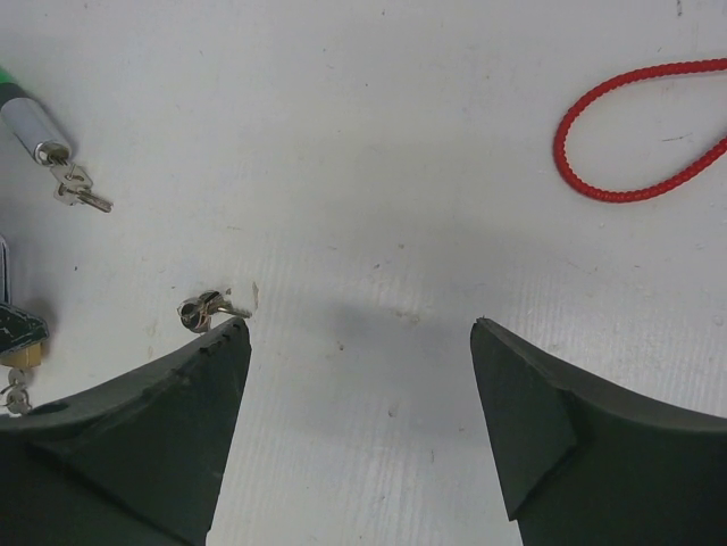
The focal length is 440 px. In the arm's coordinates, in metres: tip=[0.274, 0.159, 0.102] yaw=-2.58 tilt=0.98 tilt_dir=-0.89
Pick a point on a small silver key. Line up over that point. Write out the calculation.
Small silver key: pixel (74, 187)
Spot straight below the gripper: (391, 324)
Offset right in the image ≈ -0.190 m
Offset up in the image ≈ 0.081 m
Image right, in the arm's axes = (cos(yaw), sin(yaw)) = (cos(-2.58), sin(-2.58)) = (-0.846, -0.533)
Image up, in the arm's axes = (-sin(yaw), cos(yaw)) = (0.533, -0.846)
Move = offset right · image right + offset up · image up = -0.190 · (-0.846, -0.533) + 0.081 · (0.533, -0.846) = (0.204, 0.033) m
Target = tip + move = (0.274, 0.159) + (0.204, 0.033) = (0.478, 0.192) m
Length of the move = √(0.204² + 0.033²) = 0.207 m
Lined up before the move (within 0.02 m)? 0.207 ≥ 0.02, so no
